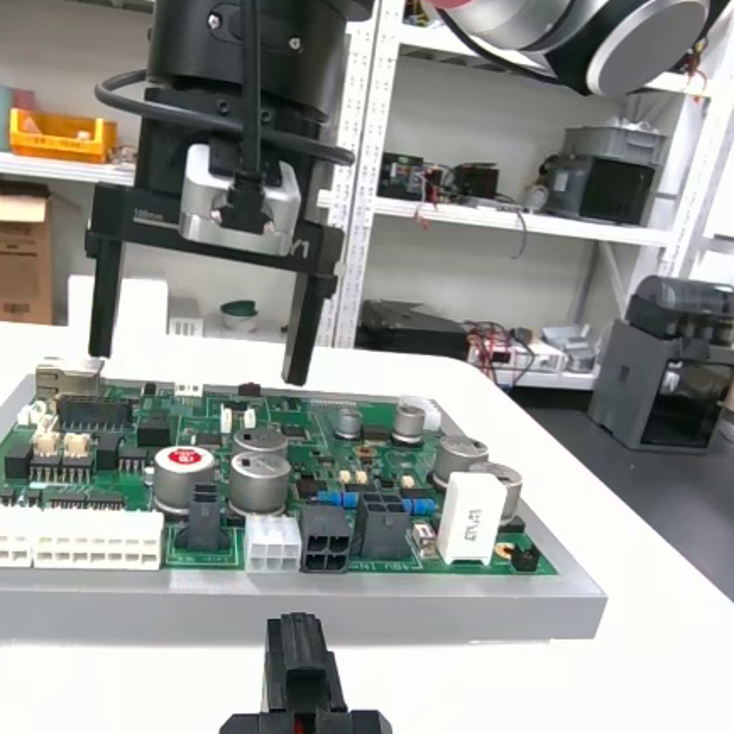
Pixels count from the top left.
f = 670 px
Which one is more distant from the lens: the board or the white connector at x=264, y=545?
=> The board.
Give the 3D distance separating the white connector at x=264, y=545 and the board at x=315, y=447. [centimetres] Round it.
=> 9 centimeters.
The white connector at x=264, y=545 less wide than 3.4 centimeters? (yes/no)
=> Yes.
